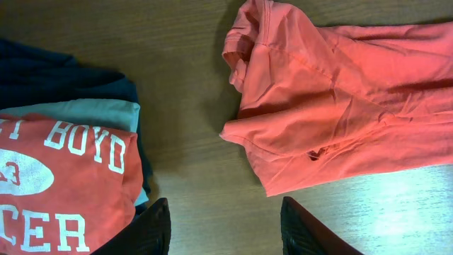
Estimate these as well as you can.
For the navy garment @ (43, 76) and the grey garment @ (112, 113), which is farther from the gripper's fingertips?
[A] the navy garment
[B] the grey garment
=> A
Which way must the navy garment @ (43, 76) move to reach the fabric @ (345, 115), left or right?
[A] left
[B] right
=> B
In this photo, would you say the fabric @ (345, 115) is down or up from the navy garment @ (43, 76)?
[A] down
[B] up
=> A
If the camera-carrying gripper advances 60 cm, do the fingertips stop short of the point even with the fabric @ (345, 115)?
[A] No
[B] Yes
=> A
